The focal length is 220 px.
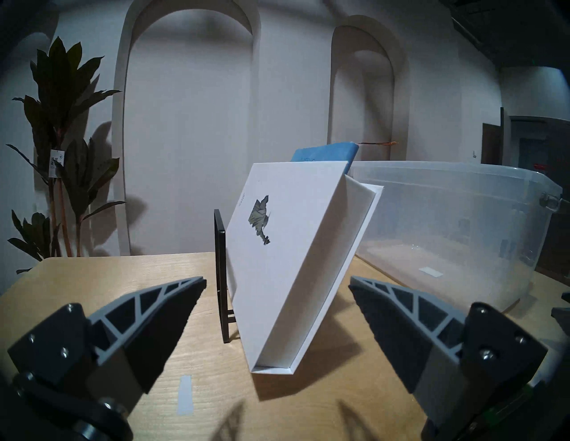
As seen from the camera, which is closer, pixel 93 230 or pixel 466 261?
pixel 466 261

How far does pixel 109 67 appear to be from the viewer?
0.916 meters

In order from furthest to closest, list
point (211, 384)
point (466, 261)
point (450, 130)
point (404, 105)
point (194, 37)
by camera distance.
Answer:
point (450, 130)
point (404, 105)
point (194, 37)
point (466, 261)
point (211, 384)

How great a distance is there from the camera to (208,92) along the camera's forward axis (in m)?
1.297

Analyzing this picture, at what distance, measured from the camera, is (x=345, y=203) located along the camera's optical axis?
14.7 cm

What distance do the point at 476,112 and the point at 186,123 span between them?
3453 mm

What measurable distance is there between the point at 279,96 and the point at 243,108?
26.5 centimetres

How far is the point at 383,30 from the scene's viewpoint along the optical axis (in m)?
1.474

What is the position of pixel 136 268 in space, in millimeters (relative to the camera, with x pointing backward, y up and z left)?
(-394, -96, 282)

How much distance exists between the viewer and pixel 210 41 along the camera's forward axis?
48.27 inches

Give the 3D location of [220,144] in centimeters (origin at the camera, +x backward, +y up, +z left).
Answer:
(-138.9, 49.2, 39.9)

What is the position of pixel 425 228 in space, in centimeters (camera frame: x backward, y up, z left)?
(-33.2, -1.5, -23.4)

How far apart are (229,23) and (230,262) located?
5.523ft

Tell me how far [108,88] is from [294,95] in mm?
1069

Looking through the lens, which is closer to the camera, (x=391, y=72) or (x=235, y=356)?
(x=235, y=356)

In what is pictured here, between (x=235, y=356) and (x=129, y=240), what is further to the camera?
(x=129, y=240)

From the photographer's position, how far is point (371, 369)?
8.06 inches

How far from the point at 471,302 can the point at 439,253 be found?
0.283ft

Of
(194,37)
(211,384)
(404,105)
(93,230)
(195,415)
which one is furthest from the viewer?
(404,105)

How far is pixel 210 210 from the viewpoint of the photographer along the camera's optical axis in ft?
4.771

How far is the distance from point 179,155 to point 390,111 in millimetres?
1794

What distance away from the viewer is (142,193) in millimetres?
1291

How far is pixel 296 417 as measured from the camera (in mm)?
155
